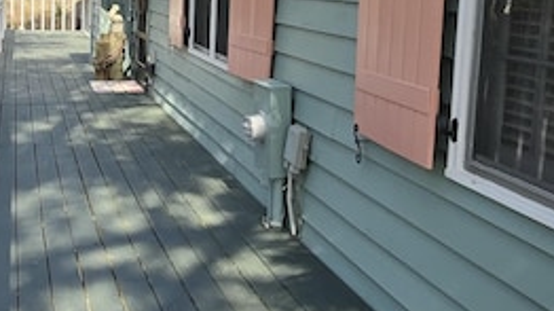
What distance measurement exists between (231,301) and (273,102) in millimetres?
1120

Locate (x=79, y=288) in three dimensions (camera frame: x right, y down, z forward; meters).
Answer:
(-0.79, 0.53, 2.96)

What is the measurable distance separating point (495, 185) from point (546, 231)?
8.4 inches

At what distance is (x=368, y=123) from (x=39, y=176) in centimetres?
234

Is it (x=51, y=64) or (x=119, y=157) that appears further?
(x=51, y=64)

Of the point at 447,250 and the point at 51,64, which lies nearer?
the point at 447,250

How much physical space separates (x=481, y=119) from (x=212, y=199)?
210cm

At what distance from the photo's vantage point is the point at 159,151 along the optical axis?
5163 millimetres

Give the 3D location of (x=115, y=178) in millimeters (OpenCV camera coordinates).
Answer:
(-980, 142, 4448)

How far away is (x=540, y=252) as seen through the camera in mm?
2133

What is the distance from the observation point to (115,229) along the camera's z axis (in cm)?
363

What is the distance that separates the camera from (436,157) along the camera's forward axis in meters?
2.56

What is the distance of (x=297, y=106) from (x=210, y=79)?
1584 millimetres

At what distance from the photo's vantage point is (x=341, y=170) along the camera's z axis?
3289 millimetres

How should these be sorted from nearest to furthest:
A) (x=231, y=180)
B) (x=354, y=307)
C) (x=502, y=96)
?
(x=502, y=96)
(x=354, y=307)
(x=231, y=180)

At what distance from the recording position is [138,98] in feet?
23.6

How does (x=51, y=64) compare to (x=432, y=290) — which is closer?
(x=432, y=290)

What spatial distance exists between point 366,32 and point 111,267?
1.45 m

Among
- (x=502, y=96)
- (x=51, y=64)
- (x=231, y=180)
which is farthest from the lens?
(x=51, y=64)

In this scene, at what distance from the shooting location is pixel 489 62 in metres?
2.29

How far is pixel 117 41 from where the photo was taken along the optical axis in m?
7.82

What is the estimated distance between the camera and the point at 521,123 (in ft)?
7.18

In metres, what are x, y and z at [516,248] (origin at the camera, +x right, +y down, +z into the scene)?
(0.64, 0.25, 2.22)
